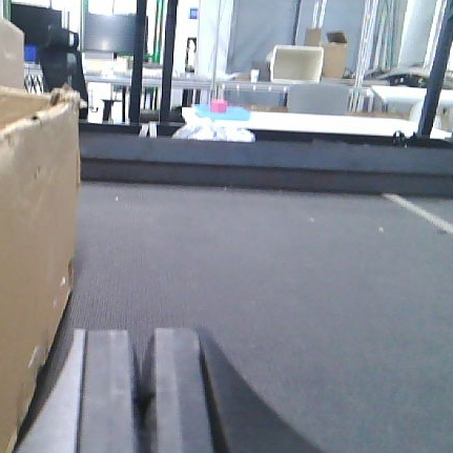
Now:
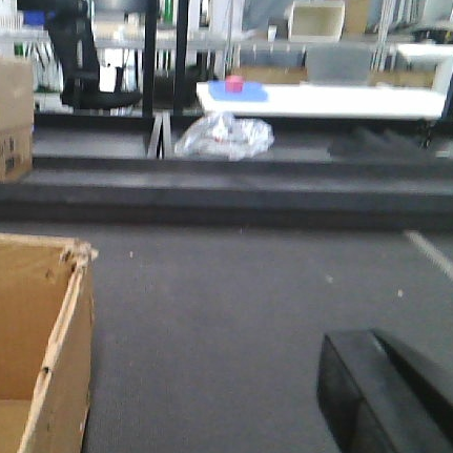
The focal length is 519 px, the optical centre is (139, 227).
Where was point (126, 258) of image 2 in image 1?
[112, 200]
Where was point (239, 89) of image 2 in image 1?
[223, 110]
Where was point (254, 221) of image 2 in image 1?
[238, 180]
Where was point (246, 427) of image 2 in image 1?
[230, 305]
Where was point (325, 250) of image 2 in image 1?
[307, 202]
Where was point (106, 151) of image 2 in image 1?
hidden
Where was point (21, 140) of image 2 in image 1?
hidden
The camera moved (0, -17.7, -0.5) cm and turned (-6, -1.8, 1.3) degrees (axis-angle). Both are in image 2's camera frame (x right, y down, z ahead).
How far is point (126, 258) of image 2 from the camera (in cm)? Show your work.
Match in image 1: (112, 200)
Lens distortion: small
Corrected for the turn = (112, 200) rotated by (6, 1.8, -1.3) degrees = (127, 146)
Shift in y = 146 - 258 = -112 px
Pixels from centre = 146 - 227 = -81 px
Depth = (focal length · move down - pixels from centre · move ahead) / shift = (519 · (-17.7) - (-81) · (-0.5)) / (-112) = (-9186.3 - 40.5) / (-112) = -9226.8 / (-112) = 82.4 cm
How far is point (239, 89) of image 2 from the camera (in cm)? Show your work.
Match in image 1: (223, 110)
Lens distortion: small
Corrected for the turn = (223, 110) rotated by (6, 1.8, -1.3) degrees = (239, 48)
Shift in y = 48 - 89 = -41 px
Pixels from centre = 48 - 227 = -179 px
Depth = (focal length · move down - pixels from centre · move ahead) / shift = (519 · (-17.7) - (-179) · (-0.5)) / (-41) = (-9186.3 - 89.5) / (-41) = -9275.8 / (-41) = 226.2 cm
